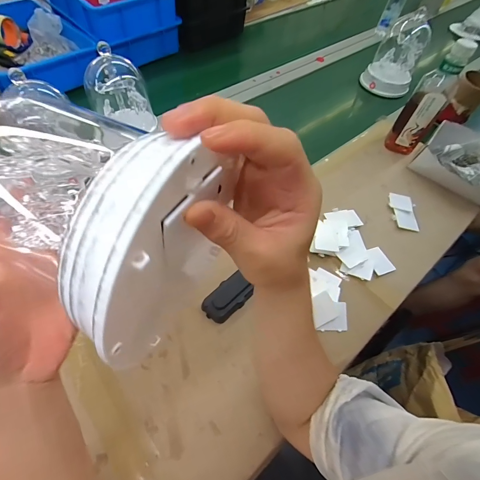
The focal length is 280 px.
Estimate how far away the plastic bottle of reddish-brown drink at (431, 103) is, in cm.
66.7
